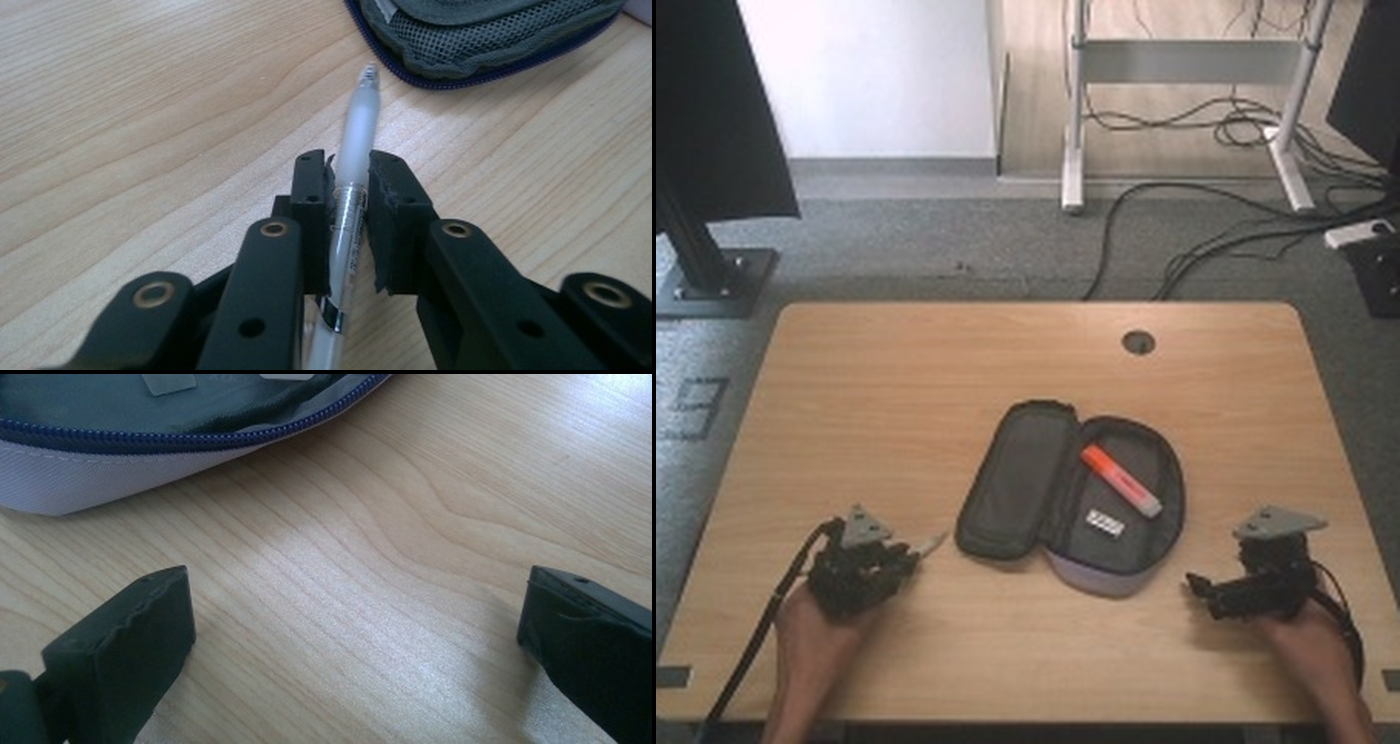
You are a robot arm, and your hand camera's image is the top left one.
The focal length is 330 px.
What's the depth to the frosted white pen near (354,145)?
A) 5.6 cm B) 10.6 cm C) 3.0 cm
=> B
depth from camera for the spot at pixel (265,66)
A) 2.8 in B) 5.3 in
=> B
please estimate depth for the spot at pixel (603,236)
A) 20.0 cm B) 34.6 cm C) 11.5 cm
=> C
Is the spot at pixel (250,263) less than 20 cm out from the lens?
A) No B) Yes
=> B
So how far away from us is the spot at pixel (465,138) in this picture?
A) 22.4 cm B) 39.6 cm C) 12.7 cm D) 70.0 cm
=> C
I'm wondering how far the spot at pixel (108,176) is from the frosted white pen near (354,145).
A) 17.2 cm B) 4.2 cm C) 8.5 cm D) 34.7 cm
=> C
